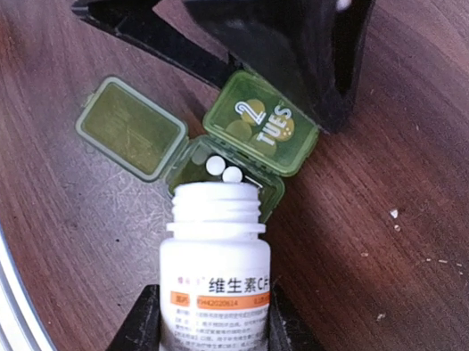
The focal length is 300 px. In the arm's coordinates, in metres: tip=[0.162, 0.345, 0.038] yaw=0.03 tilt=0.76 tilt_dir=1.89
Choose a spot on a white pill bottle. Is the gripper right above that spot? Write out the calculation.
White pill bottle: pixel (214, 262)
Where the gripper would land: (217, 301)
Error right in the picture ≈ 0.006 m
Error up in the picture ≈ 0.017 m
Picture right, in the arm's axes = (cos(yaw), sin(yaw)) = (cos(0.03), sin(0.03)) = (1.000, 0.030)
Picture up, in the arm's axes = (-sin(yaw), cos(yaw)) = (-0.030, 1.000)
Move = error right × picture right + error up × picture up = 0.006 × (1.000, 0.030) + 0.017 × (-0.030, 1.000) = (0.005, 0.017) m
Goal = tip + move = (0.162, 0.345) + (0.005, 0.017) = (0.167, 0.362) m
Length of the move = √(0.005² + 0.017²) = 0.018 m
Lined up (within 0.02 m)? 0.018 < 0.02, so yes
